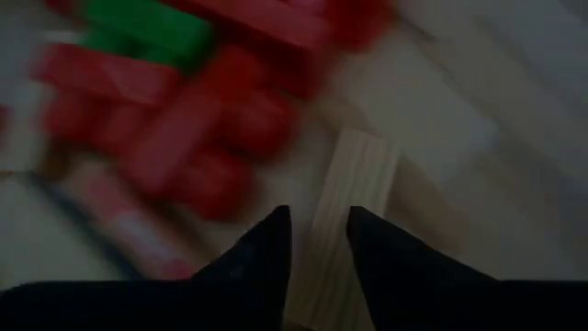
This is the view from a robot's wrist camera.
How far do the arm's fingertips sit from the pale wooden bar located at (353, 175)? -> 0.7in
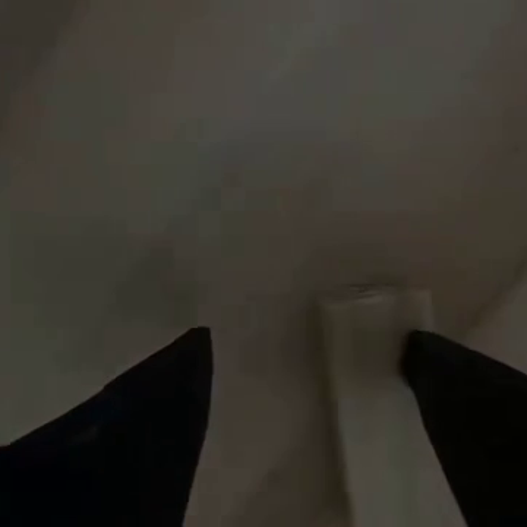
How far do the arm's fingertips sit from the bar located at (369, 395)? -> 0.6in
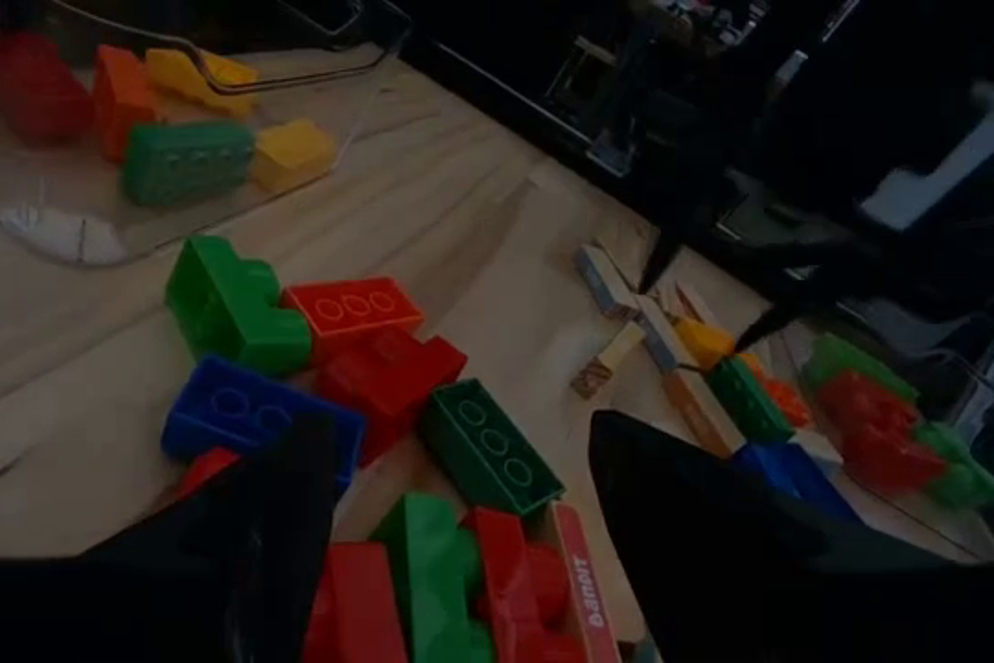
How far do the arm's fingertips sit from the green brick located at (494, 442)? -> 6.1in
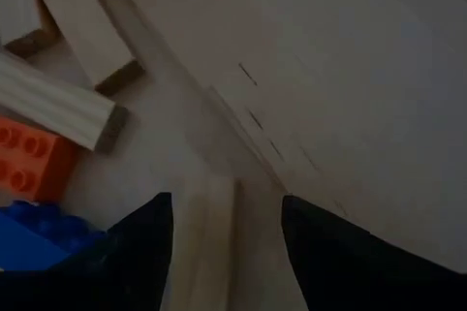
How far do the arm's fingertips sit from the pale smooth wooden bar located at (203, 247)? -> 1.5in
